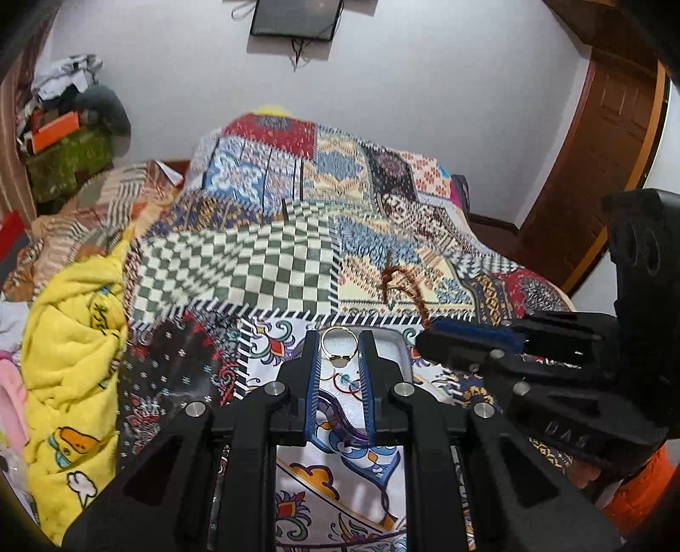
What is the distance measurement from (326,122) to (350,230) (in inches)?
47.26

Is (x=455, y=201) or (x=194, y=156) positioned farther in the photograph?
(x=455, y=201)

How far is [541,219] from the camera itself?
5.395 ft

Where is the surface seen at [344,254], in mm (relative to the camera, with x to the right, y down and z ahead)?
(4, -22, 290)

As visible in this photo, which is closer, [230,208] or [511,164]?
[230,208]

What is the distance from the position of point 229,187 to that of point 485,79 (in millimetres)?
1639

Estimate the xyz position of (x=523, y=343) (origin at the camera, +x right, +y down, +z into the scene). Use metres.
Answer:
(0.112, 0.043, 0.127)

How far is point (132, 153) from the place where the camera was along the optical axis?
106.4 centimetres

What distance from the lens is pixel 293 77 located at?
1.032 meters

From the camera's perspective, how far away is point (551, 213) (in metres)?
1.534

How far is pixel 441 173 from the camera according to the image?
761 mm

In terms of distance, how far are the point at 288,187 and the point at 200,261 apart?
0.322 meters

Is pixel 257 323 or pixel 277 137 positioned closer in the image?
pixel 257 323

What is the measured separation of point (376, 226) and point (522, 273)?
0.293 metres

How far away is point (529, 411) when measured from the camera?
65mm

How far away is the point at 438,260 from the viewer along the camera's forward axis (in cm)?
35.0

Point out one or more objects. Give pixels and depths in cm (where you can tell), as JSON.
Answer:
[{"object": "gold ring", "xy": [339, 347]}, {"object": "patterned bedspread", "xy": [298, 246], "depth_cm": 27.5}]

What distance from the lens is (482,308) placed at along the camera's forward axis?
0.300 m
